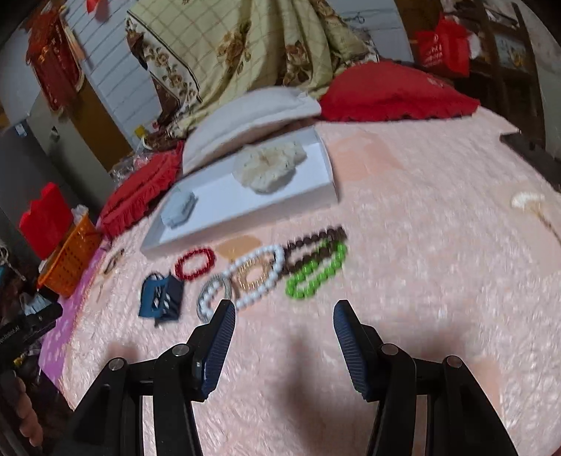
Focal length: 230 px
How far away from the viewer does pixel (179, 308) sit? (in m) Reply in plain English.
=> Around 0.254m.
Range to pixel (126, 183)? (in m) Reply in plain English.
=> Close to 0.584m.
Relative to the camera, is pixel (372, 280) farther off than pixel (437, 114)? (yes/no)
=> no
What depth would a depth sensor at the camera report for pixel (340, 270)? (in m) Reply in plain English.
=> Depth: 0.208m.
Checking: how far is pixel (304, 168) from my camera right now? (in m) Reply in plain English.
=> Roughly 0.366m.
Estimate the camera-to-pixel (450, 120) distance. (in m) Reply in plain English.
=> Looks like 0.327m.
